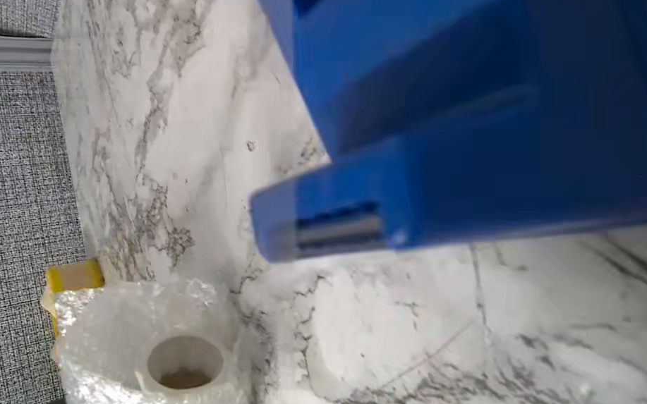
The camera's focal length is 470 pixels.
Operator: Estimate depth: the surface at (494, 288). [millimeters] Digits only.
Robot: 126
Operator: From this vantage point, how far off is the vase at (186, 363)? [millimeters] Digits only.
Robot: 258
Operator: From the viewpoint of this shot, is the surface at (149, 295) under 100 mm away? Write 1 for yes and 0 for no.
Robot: 0
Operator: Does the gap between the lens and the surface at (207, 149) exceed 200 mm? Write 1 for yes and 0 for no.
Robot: 1
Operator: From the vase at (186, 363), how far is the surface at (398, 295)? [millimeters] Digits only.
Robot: 155
